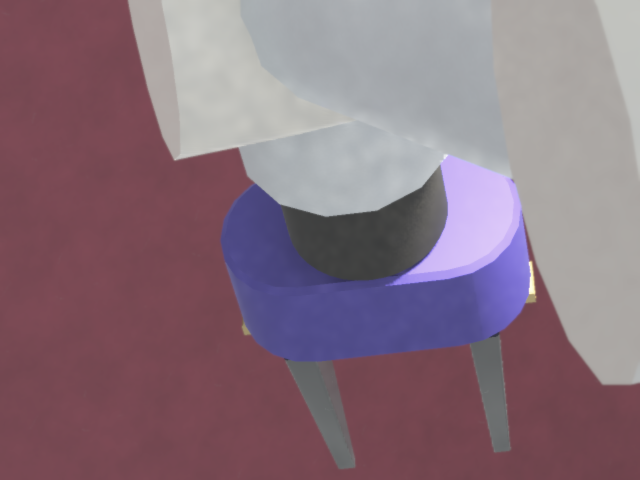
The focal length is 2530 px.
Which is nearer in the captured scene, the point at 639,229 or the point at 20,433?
the point at 639,229

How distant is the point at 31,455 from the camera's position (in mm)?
2916

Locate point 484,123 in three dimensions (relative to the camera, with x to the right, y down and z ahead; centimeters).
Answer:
(3.4, -2.4, 52.4)

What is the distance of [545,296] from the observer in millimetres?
3176

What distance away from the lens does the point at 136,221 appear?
9.465ft

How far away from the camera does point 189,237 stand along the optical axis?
292.2cm

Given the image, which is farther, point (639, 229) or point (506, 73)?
point (506, 73)

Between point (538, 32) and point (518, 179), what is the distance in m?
0.04

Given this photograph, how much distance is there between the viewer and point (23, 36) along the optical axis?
9.035 ft

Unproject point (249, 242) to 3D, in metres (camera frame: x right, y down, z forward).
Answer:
(-0.022, 0.001, 0.805)

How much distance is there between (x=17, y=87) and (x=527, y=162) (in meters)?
2.33

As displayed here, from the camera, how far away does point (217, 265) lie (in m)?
2.95

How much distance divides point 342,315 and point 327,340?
0.01m

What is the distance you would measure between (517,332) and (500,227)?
2391 mm

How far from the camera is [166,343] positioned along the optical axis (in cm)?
295.1

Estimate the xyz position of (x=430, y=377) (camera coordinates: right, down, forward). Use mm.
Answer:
(137, 170, 3135)

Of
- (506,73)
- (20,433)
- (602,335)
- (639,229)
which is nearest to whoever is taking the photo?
(639,229)

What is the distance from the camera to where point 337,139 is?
716mm

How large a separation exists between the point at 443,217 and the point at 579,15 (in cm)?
36.9

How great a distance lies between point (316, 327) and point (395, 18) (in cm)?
26.1

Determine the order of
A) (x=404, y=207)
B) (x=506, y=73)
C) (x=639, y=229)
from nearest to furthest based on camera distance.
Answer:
(x=639, y=229) < (x=506, y=73) < (x=404, y=207)

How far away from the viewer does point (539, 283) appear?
3166mm
